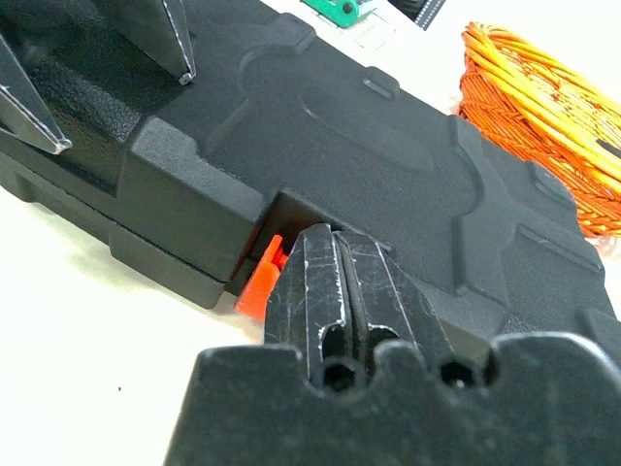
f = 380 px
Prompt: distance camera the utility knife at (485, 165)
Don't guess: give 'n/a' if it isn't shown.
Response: n/a

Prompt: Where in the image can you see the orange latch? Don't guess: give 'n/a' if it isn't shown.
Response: (259, 284)

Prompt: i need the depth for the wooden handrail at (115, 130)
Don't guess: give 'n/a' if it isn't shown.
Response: n/a

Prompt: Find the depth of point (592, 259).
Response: 16.0cm

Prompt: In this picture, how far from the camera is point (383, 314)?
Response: 6.2cm

